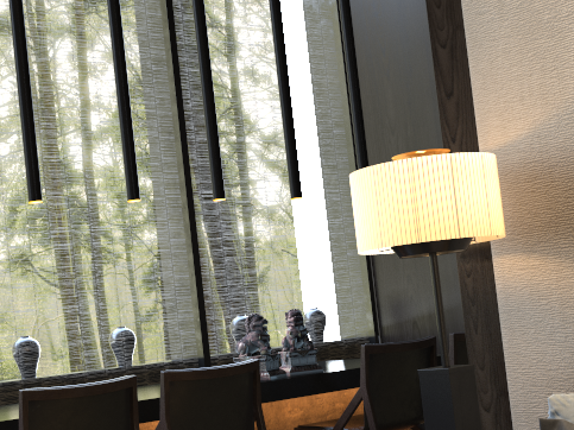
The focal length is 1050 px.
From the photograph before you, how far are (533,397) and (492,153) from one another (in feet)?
2.21

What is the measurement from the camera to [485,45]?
9.75 ft

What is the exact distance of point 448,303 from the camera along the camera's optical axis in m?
6.93

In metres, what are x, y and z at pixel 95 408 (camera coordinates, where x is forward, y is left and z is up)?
(3.54, 0.66, -0.66)

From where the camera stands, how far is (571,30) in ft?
9.11

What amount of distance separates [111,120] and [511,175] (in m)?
3.74

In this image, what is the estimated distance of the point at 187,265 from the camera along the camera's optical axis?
6.45 meters

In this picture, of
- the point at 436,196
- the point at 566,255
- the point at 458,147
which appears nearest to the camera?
the point at 436,196

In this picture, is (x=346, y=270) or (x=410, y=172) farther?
(x=346, y=270)

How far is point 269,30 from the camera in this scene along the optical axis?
82.5ft

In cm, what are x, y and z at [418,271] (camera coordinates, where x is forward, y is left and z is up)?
(711, -87, -38)

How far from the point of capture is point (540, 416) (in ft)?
9.34

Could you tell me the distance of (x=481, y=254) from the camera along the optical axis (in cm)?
298

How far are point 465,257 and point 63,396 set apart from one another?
1397 mm

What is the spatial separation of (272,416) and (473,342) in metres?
2.26

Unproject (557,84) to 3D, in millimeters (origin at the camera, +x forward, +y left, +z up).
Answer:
(2803, -690, 331)

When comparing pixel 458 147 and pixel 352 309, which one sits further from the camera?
pixel 352 309

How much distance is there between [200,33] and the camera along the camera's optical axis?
5178 mm

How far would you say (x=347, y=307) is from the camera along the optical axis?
7.54 m

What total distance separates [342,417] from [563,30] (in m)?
2.26

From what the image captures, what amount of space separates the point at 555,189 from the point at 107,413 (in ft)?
5.59

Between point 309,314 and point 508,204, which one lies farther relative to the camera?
point 309,314

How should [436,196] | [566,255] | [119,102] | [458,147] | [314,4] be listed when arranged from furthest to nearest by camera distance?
[314,4], [119,102], [458,147], [566,255], [436,196]
